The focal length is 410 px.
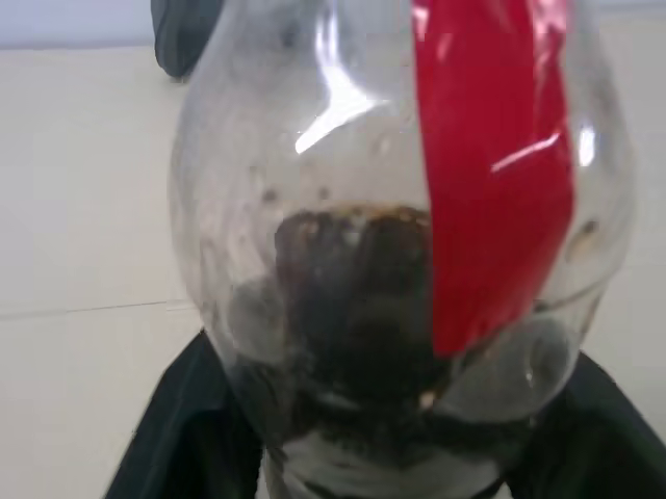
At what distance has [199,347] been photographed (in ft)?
0.242

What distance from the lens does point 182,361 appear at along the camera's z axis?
72mm

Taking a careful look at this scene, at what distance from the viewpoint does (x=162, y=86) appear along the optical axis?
32.3cm
